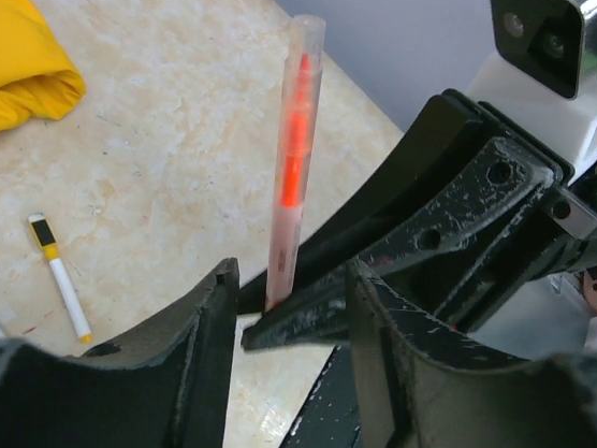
**Question:** How far is the spot at pixel <390, 228> from where the picture was taken (cm)?
**Answer:** 16.9 cm

**Question:** Which is the far one, the spot at pixel <450, 201> or the spot at pixel <13, 278>?
**Answer:** the spot at pixel <13, 278>

**Question:** If you stretched a string from the spot at pixel <390, 228> straight to the spot at pixel <176, 235>, how long would it be (cm)?
**Answer:** 28.3 cm

